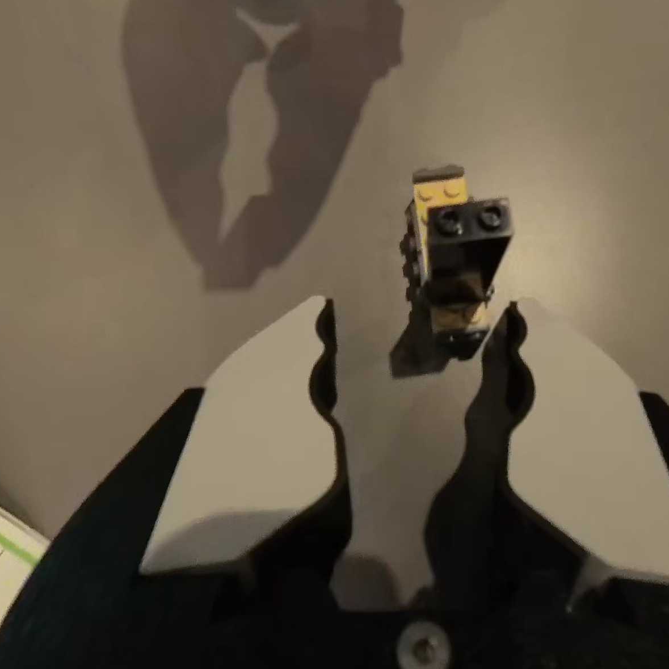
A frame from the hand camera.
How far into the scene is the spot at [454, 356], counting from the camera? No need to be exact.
14 cm.
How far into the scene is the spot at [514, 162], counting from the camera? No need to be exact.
15 cm.
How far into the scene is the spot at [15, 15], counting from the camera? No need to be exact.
20 cm.
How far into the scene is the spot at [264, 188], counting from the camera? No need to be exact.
16 cm.
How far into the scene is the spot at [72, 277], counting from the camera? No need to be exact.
17 cm.
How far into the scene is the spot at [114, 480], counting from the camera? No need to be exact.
8 cm.
